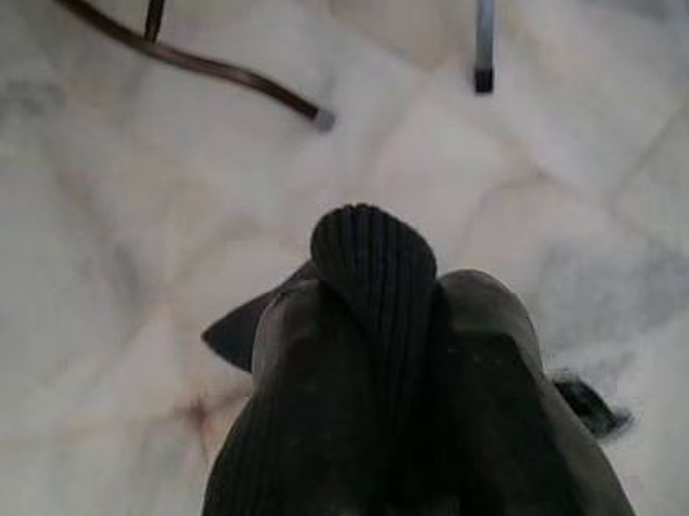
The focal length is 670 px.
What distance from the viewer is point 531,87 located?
2.685 ft

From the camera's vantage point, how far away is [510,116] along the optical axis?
806 mm

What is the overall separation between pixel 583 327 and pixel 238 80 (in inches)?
18.30

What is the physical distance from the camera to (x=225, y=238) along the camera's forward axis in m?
0.78

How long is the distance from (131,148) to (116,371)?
0.28 m

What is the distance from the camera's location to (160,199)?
31.88 inches

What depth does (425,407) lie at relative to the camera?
69 millimetres

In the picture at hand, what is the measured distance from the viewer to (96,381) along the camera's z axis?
2.418 feet

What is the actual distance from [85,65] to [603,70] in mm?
670

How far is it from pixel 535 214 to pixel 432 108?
182 millimetres

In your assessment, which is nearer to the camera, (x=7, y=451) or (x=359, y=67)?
(x=7, y=451)

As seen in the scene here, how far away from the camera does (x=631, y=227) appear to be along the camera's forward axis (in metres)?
0.74

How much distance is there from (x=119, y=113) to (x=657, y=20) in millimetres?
695

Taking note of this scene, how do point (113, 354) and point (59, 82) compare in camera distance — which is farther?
point (59, 82)

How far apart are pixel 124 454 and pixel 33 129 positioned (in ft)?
1.46

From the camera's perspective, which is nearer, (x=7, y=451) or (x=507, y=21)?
(x=7, y=451)

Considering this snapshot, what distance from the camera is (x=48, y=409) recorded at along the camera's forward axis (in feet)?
2.41

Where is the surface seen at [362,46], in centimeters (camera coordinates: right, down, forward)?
(2.3, -27.1, 85.4)

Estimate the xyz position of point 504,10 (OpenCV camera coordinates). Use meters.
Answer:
(0.206, -0.319, 0.859)

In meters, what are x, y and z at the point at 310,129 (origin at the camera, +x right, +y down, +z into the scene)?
(-0.042, -0.158, 0.821)

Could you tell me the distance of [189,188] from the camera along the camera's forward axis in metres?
0.81
